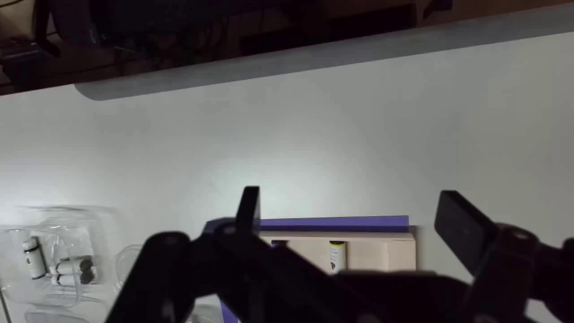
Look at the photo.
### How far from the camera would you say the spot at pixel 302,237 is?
0.506 meters

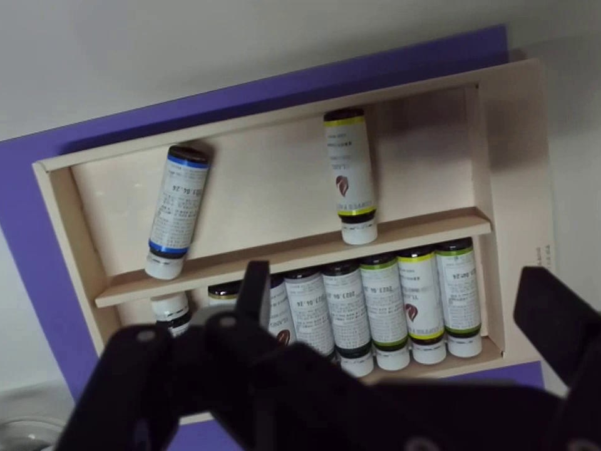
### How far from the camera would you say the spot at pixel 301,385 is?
0.086 meters

